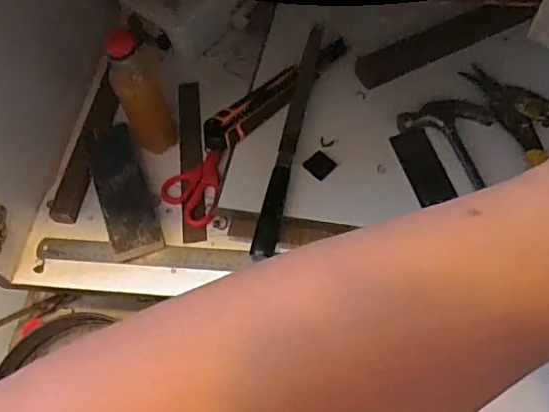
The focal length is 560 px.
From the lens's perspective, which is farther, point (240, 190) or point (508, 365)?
point (240, 190)

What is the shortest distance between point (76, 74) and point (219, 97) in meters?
0.191

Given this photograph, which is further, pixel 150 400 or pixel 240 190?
pixel 240 190

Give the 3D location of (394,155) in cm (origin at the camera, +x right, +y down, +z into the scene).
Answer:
(14.0, -5.9, 65.0)

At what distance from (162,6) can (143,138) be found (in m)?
0.188

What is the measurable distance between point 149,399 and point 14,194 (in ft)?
2.176

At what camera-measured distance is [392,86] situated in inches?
27.44

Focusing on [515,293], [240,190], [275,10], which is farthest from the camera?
[275,10]

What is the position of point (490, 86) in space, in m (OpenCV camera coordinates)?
(0.262, -0.145, 0.675)

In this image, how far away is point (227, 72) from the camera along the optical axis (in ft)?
2.573

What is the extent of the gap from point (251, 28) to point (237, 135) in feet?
0.691

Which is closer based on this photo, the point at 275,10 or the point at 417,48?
the point at 417,48

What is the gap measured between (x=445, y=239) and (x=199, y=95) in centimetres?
64.7

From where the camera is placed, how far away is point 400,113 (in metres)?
0.673

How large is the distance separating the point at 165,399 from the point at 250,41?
27.95 inches

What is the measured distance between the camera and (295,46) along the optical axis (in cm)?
75.7

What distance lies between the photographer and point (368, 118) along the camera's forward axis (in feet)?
2.218

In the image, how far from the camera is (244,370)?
0.481 ft

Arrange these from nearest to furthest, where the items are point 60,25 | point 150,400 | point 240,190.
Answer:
1. point 150,400
2. point 240,190
3. point 60,25

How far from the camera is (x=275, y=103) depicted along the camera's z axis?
688mm

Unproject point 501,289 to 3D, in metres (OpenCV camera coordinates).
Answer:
(0.066, 0.024, 0.163)

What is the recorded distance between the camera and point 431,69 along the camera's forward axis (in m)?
0.700

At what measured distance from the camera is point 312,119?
26.54 inches
